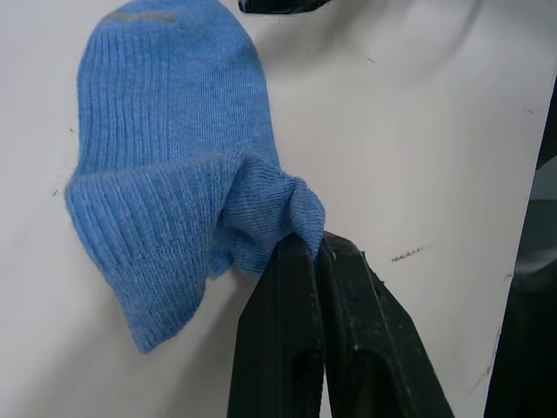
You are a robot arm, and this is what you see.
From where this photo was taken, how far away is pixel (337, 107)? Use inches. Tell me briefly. Pixel (337, 107) is at a depth of 6.4 inches.
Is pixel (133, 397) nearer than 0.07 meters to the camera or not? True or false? False.
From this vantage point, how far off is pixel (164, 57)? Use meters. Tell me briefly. The range from the camera to pixel (164, 57) is 0.138 meters.
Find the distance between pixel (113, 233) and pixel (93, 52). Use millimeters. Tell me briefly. Straight-line distance, pixel (113, 233) to pixel (93, 52): 91 millimeters.
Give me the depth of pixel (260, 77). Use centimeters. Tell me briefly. The estimated depth of pixel (260, 77) from the camera is 15.5 centimeters.
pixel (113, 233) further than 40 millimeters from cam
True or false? True.
